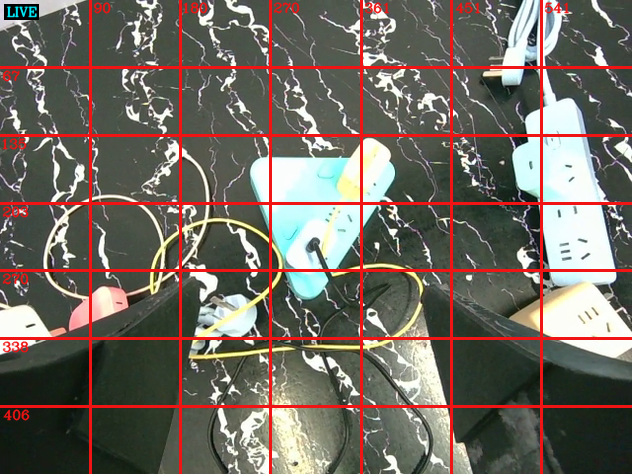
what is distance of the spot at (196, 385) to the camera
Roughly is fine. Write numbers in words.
thirty-five centimetres
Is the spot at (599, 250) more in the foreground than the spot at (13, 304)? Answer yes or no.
yes
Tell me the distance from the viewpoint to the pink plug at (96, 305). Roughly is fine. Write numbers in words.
thirty-four centimetres
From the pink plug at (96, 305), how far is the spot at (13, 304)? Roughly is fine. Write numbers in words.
twelve centimetres
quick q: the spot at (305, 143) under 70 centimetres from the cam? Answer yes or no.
yes
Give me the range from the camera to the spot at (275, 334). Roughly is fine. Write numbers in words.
thirty-six centimetres
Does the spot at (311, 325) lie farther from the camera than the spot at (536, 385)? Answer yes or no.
yes
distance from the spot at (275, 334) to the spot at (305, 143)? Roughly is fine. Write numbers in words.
twenty centimetres
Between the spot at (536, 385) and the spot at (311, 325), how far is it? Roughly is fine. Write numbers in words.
twenty-nine centimetres
